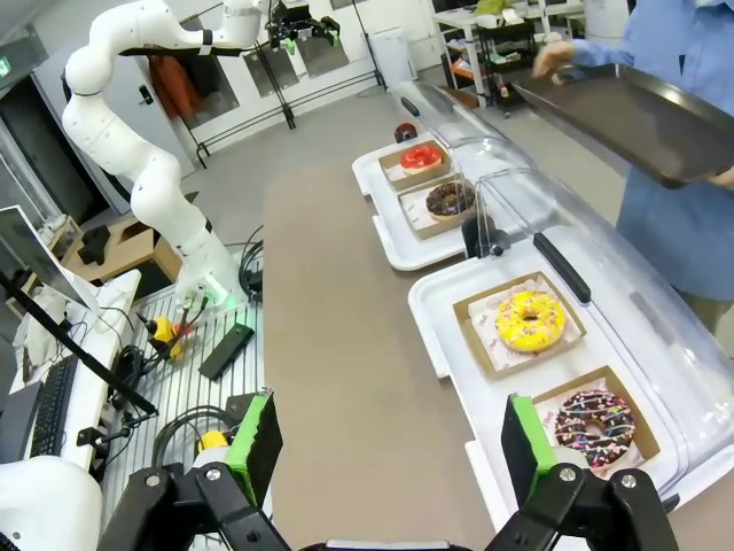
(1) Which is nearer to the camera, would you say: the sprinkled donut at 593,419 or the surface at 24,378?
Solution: sprinkled donut at 593,419
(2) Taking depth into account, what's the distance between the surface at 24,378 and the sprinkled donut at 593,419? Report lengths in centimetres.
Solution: 149.7
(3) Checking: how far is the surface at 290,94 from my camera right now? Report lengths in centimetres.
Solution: 397.0
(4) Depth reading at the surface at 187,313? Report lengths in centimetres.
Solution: 100.0
